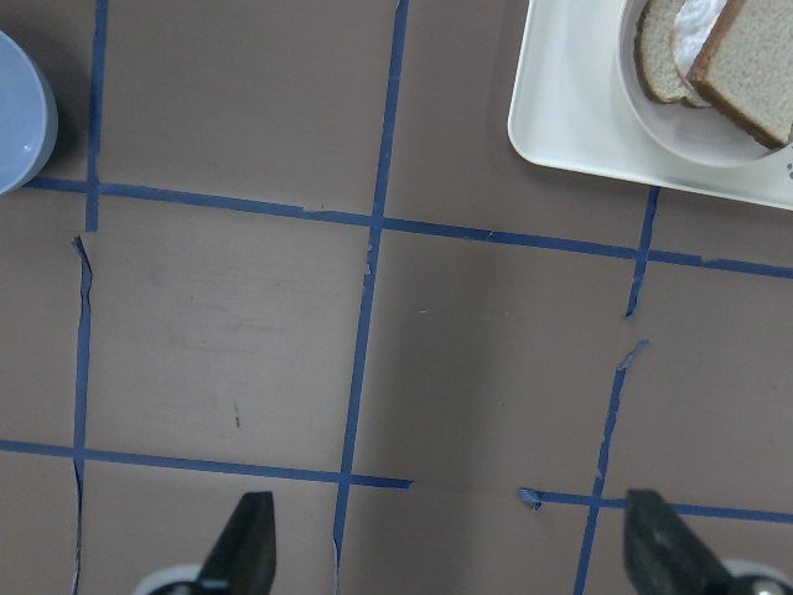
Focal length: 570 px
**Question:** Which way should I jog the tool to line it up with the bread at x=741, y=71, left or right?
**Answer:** right

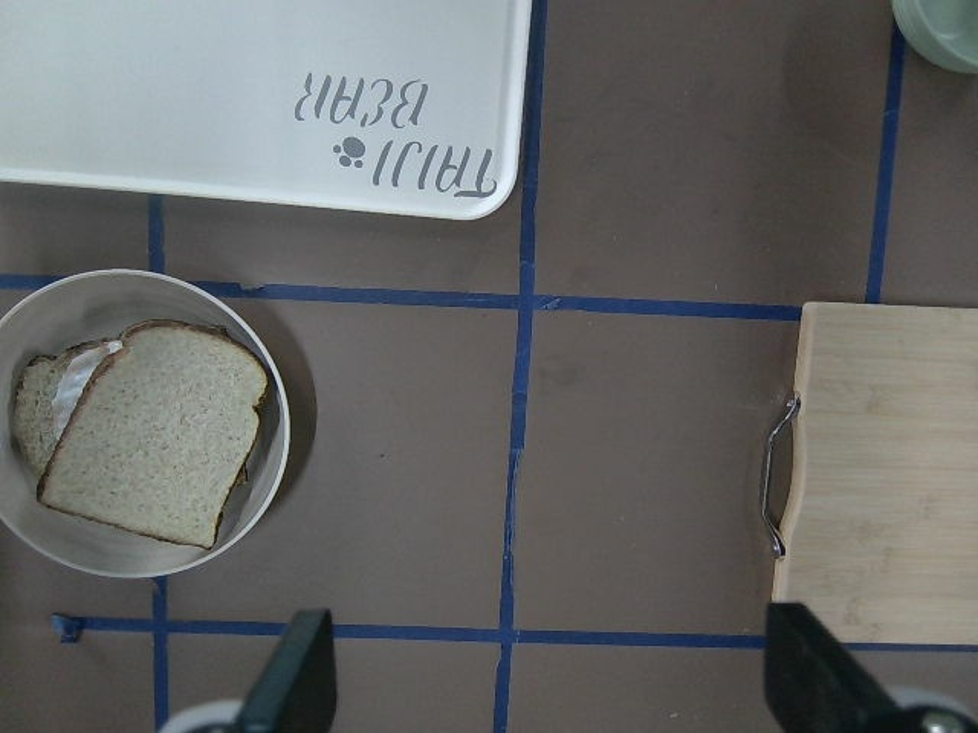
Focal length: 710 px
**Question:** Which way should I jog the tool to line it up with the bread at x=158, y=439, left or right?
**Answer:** left

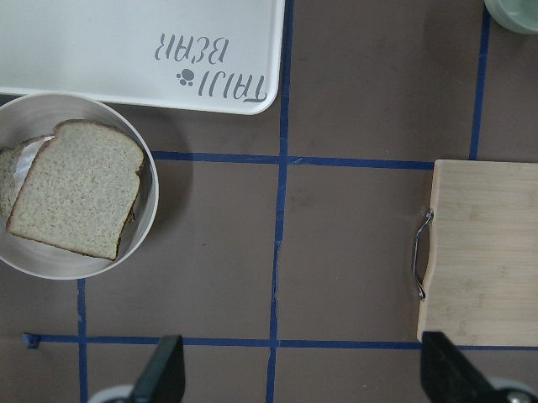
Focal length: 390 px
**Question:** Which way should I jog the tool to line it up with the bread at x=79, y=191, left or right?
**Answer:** left

